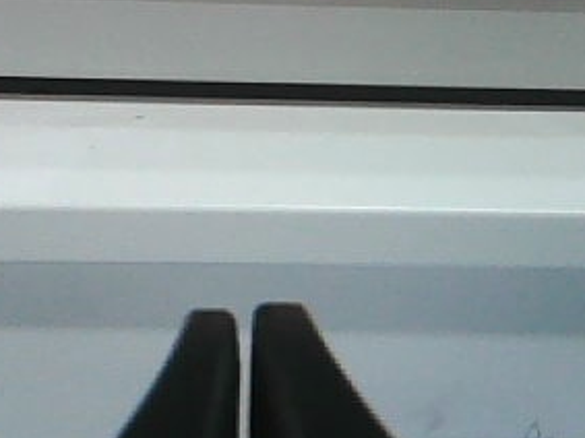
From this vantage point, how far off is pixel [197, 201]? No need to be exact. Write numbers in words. Two hundred ninety millimetres.
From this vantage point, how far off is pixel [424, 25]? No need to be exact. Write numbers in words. Three hundred twenty-five millimetres.
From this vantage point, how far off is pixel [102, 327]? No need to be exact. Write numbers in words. Three hundred sixteen millimetres.
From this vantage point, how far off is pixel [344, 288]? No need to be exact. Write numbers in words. Three hundred eighteen millimetres.
